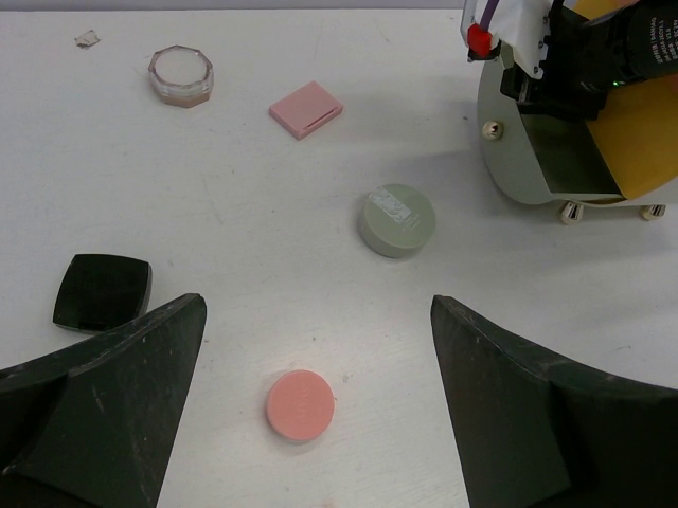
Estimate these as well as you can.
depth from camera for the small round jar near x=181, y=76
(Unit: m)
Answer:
approximately 0.447 m
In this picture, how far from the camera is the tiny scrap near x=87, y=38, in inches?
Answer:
approximately 18.8 in
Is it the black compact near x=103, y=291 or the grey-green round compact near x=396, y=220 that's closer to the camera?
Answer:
the black compact
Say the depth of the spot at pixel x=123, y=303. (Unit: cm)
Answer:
approximately 34.1 cm
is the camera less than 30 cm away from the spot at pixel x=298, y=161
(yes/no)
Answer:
no
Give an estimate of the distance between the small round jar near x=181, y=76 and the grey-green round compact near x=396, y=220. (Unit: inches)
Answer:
approximately 11.0 in
